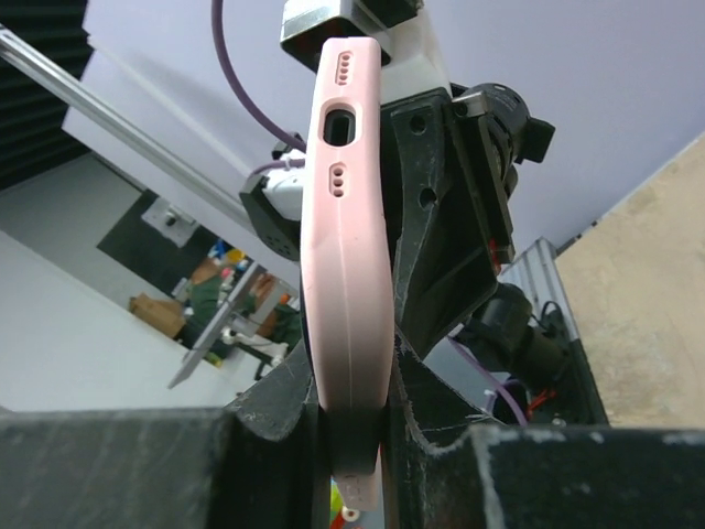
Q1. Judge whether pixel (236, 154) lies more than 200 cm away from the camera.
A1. No.

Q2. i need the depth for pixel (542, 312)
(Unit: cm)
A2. Estimated at 67.2 cm.

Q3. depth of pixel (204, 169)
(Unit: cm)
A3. It's about 101.7 cm away.

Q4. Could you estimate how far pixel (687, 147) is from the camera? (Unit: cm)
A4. Roughly 65.1 cm from the viewpoint.

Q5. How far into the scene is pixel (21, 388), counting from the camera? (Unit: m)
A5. It's 2.288 m away.

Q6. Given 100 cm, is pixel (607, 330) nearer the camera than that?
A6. Yes.

